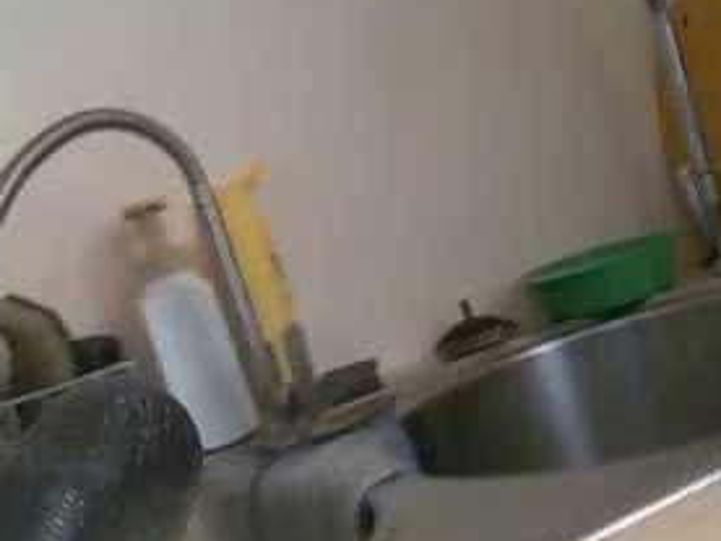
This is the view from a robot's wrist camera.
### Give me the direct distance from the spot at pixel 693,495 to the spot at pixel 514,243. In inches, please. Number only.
22

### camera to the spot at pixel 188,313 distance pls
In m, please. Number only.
0.78

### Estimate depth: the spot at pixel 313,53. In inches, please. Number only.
35

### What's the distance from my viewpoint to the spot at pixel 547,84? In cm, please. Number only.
96

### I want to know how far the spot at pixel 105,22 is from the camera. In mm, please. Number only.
846

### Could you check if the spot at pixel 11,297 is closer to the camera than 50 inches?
yep

